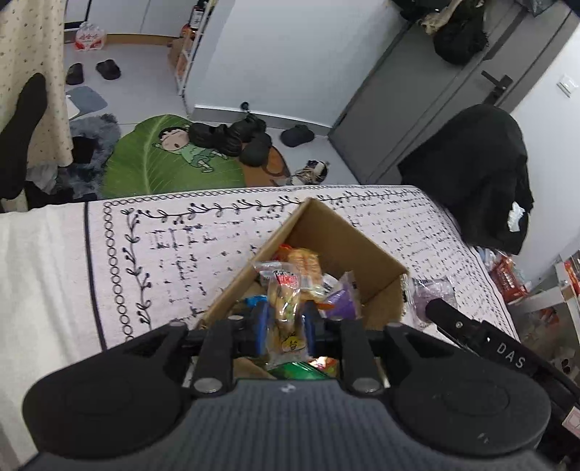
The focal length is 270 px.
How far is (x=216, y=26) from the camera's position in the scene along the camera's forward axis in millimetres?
875

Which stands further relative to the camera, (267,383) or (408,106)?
(408,106)

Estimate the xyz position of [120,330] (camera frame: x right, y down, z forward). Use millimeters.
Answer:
(-160, 86, 214)

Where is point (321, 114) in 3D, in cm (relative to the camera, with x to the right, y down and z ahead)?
(21.1, -78.4, 151.6)

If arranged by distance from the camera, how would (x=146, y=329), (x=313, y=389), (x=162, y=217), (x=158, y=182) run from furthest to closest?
(x=158, y=182) → (x=162, y=217) → (x=146, y=329) → (x=313, y=389)

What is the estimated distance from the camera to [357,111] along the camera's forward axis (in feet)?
4.845

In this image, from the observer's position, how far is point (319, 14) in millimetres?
912

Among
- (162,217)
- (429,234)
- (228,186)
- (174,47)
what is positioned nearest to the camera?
(162,217)

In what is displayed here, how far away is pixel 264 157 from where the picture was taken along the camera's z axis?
1186mm

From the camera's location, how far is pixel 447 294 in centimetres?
19.0

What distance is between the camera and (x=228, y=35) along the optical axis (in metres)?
0.884

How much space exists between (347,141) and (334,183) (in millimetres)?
384

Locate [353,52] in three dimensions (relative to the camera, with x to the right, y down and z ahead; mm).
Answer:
(358, -1031, 1167)

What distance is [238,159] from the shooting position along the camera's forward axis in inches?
44.86

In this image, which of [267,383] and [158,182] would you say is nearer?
[267,383]

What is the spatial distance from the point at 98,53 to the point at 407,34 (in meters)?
2.022

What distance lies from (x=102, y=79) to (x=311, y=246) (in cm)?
160.1

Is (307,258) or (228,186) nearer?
(307,258)

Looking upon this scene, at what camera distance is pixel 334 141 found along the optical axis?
1664mm

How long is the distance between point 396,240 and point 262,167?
836 mm

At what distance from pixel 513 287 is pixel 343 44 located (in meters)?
1.330

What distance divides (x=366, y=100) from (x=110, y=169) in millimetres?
1399

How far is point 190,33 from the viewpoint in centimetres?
109.8
